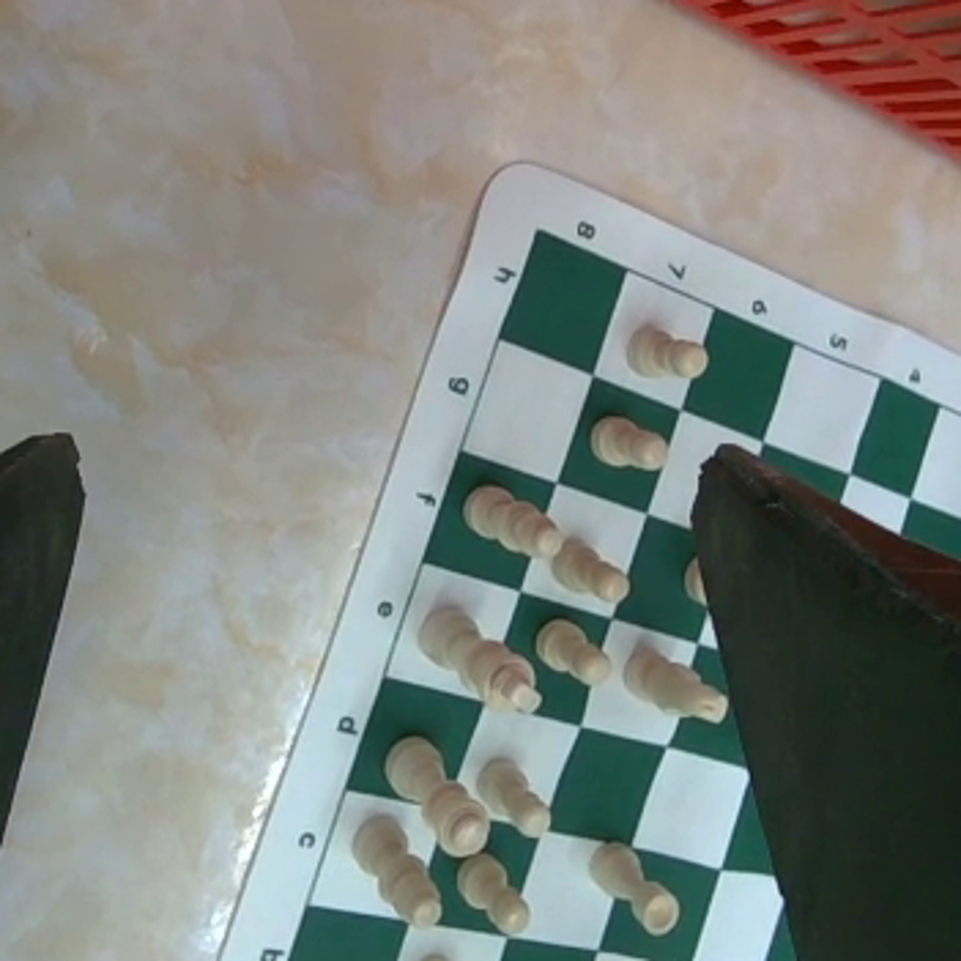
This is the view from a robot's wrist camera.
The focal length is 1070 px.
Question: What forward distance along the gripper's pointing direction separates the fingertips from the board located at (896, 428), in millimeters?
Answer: ~149 mm

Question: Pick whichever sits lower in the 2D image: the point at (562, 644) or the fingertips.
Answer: the point at (562, 644)

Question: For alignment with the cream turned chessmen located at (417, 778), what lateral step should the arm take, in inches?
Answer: right by 0.5 in

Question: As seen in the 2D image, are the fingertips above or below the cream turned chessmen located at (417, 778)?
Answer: above

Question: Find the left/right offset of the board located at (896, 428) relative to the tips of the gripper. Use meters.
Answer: right by 0.192 m

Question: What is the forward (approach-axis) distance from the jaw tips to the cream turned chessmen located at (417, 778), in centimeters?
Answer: ~2.4 cm

